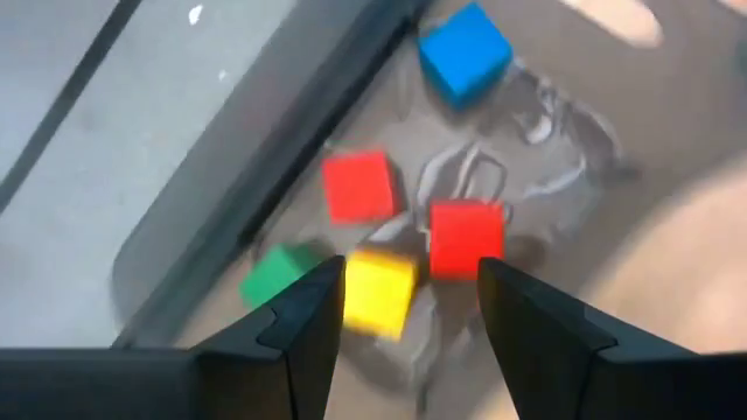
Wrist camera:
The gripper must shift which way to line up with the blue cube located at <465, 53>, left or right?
right
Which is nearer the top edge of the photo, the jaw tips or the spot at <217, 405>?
the jaw tips
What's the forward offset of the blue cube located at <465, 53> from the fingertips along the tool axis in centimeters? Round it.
about 8 centimetres
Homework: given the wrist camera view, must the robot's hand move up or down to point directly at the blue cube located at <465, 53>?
up
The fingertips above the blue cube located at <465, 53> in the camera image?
no
